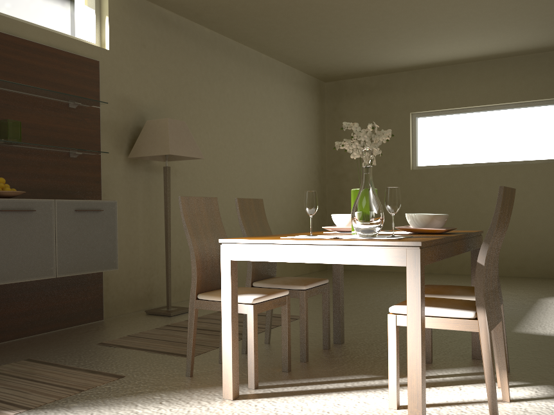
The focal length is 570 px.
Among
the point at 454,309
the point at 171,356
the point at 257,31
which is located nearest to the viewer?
the point at 454,309

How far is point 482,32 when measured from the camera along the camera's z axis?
22.0ft

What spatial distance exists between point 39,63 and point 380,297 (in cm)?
395

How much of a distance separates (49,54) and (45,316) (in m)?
2.06

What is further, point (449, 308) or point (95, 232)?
point (95, 232)

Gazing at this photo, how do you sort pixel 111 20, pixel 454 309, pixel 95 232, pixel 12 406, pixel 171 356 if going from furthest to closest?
pixel 111 20, pixel 95 232, pixel 171 356, pixel 12 406, pixel 454 309

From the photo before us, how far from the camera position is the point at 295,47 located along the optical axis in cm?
719

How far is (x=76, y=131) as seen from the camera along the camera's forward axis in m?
4.73

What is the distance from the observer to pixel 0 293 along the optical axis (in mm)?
4094

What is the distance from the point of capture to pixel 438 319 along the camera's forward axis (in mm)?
2531

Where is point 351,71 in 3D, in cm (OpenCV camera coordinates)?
(110, -201, 847)

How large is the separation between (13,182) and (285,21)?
11.2ft

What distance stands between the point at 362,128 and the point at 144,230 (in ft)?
14.8

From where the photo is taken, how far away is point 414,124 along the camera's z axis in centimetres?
854

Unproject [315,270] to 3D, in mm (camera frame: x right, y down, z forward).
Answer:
(598, 964, 8747)

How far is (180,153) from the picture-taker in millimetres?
5093

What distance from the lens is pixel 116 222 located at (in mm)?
4629

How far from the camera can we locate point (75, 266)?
4261 mm

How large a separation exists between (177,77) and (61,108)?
1618mm

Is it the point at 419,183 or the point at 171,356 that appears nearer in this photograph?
the point at 171,356

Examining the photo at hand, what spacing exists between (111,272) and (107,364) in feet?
5.65

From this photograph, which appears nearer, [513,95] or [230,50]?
[230,50]

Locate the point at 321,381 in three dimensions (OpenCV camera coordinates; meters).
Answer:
(0.24, 0.94, 3.07)
